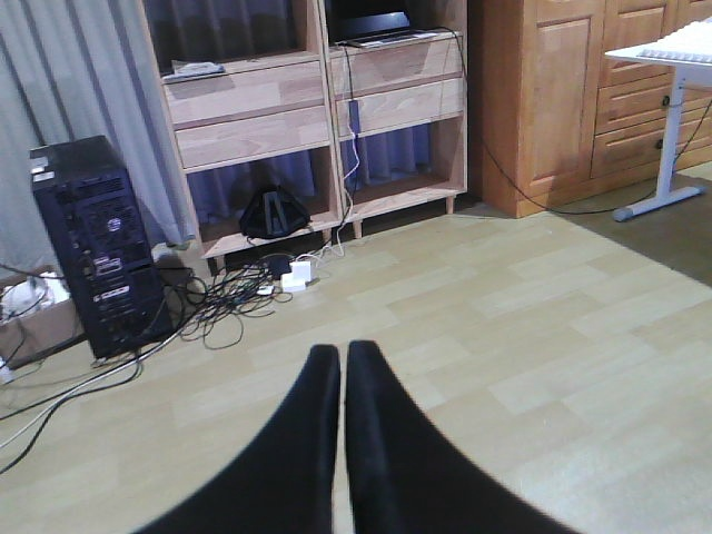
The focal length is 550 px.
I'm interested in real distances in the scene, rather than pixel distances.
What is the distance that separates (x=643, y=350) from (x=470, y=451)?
2.001 ft

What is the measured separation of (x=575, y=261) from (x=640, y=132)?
88.1 centimetres

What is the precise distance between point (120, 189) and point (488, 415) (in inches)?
46.17

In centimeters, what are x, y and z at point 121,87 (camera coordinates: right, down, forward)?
(-84.9, -60.1, 215.1)

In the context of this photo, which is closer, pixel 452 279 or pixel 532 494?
pixel 532 494

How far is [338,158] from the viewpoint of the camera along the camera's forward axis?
7.075 feet

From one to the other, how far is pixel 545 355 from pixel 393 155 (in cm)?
138.2

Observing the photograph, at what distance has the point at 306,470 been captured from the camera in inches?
2.84

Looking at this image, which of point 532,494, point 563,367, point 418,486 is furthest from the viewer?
point 563,367

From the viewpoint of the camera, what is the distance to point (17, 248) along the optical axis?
7.267 feet

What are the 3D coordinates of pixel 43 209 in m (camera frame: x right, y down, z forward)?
(-0.816, -0.091, 1.529)

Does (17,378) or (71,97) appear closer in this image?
(17,378)

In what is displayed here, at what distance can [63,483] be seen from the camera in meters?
1.332

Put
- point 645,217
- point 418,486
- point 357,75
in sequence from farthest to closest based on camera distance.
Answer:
1. point 645,217
2. point 357,75
3. point 418,486

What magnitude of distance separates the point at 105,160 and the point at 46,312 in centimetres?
53.4

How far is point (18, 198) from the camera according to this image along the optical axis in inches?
84.67

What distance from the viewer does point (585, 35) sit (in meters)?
2.149

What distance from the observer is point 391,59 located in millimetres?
2072

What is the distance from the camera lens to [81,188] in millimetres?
1546

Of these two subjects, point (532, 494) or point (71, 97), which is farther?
point (71, 97)

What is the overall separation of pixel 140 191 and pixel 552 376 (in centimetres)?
173.4

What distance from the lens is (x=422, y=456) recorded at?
7.6 centimetres

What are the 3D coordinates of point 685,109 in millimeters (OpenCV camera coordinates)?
(1533, -597, 2495)
